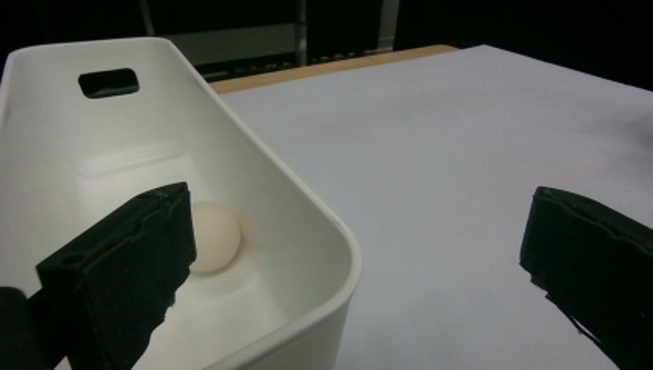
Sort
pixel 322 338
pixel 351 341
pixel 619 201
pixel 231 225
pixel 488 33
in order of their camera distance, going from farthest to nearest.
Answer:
pixel 488 33, pixel 619 201, pixel 231 225, pixel 351 341, pixel 322 338

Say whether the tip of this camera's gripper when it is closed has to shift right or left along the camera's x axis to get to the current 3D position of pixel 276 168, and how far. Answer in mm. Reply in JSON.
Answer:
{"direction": "left", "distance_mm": 29}

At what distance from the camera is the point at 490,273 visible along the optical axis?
8.30 inches

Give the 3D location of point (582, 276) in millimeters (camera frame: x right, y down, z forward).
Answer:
(54, 19, 70)

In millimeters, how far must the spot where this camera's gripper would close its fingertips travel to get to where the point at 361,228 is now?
127

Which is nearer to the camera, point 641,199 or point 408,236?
point 408,236

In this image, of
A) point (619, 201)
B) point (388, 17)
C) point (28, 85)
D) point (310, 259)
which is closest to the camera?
point (310, 259)

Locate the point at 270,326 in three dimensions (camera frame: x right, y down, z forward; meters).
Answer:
(-0.029, 0.074, 0.174)

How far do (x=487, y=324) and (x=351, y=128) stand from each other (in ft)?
0.76

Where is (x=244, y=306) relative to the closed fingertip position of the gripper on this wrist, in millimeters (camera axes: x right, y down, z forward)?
(-55, 59, 70)

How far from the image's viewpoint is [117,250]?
0.197 ft

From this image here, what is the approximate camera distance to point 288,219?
0.13 metres

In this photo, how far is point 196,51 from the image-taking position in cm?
160.5

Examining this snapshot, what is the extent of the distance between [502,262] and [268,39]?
1.83 metres

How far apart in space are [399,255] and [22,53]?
284mm

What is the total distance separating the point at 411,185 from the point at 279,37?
176.5 centimetres

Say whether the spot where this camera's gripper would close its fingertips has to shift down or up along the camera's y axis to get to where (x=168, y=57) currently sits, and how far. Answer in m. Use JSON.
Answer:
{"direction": "up", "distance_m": 0.107}

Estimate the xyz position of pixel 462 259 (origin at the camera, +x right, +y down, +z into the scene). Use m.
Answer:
(0.089, 0.049, 0.219)

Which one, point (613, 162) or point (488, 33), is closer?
point (613, 162)

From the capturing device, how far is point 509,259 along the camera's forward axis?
8.70 inches

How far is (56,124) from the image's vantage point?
24.9cm

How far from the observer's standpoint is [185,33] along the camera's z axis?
1535 mm

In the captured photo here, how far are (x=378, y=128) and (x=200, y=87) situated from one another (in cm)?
21.2

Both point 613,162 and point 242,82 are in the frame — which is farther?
point 242,82

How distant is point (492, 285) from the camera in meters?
0.20

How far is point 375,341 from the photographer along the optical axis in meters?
0.17

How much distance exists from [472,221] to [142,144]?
0.28m
